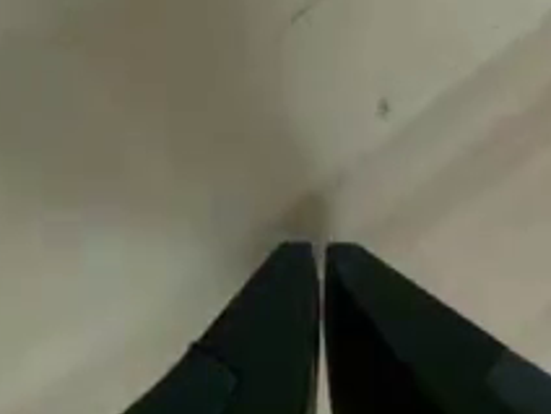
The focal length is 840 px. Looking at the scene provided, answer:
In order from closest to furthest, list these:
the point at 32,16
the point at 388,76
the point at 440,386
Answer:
the point at 440,386, the point at 32,16, the point at 388,76

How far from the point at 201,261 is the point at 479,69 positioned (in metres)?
0.049

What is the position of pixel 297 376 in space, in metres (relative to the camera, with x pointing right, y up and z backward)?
(0.002, -0.014, -0.070)

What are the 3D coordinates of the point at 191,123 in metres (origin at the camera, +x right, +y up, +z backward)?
(-0.012, 0.011, -0.113)

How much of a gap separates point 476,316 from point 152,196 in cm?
6.3

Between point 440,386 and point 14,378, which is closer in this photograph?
point 440,386

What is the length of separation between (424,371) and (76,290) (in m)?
0.065

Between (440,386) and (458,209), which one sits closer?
(440,386)

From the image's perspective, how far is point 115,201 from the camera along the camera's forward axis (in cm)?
11.6

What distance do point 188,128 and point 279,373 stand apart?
5.1 cm

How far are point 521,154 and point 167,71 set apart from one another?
59 millimetres

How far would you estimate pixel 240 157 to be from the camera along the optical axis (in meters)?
0.118

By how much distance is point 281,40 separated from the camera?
11.0cm

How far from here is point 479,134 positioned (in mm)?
128

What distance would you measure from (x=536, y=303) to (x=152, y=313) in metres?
0.068

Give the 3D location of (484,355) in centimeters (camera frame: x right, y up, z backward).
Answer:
(1.8, -1.3, -7.5)

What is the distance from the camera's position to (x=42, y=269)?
0.118 metres

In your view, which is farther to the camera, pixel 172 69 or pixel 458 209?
pixel 458 209

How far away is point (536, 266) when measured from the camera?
0.147 meters

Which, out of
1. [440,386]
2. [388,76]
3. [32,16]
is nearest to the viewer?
[440,386]

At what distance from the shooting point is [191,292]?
128 millimetres

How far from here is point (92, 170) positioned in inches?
4.42

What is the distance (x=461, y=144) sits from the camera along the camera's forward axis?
0.128 m
